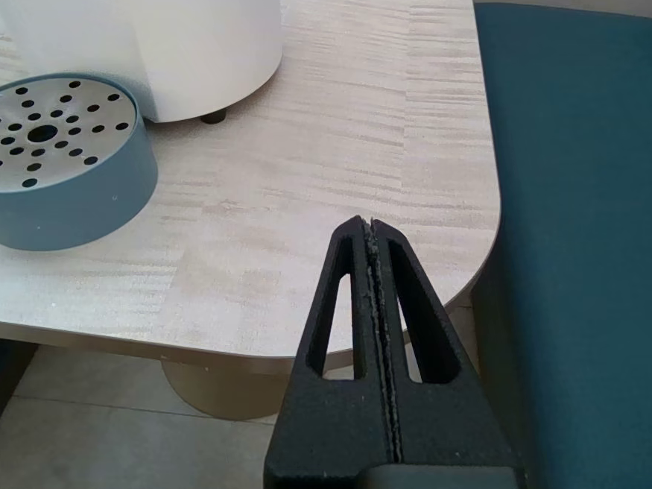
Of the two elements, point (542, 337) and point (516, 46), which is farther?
point (516, 46)

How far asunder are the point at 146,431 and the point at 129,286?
81.6 cm

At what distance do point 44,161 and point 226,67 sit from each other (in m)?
0.14

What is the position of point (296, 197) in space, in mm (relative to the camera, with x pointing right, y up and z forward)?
(-20, 32, 338)

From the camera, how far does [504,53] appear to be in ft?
3.51

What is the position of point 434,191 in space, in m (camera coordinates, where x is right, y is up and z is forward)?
(0.078, 0.038, 0.347)

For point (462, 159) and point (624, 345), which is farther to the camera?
point (624, 345)

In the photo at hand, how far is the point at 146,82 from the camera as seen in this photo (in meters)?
0.34

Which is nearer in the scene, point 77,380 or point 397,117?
point 397,117

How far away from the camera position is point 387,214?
33.1 centimetres

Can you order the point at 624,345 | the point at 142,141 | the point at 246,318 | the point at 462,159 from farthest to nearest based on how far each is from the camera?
1. the point at 624,345
2. the point at 462,159
3. the point at 142,141
4. the point at 246,318

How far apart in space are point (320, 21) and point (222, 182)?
253 millimetres

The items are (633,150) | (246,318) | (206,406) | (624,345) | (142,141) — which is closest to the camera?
(246,318)

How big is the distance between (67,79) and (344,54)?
243 mm

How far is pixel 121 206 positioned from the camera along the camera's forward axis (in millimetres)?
310

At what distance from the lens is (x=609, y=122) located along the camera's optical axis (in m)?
0.91

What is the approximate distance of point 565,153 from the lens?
2.785 ft

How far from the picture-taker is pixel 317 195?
0.34m

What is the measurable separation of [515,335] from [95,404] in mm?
854

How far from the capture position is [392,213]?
33.1 cm

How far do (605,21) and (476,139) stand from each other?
1066 millimetres

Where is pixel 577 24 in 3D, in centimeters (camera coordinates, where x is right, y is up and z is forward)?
(60.1, 52.3, 116.2)

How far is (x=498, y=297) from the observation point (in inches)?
28.60
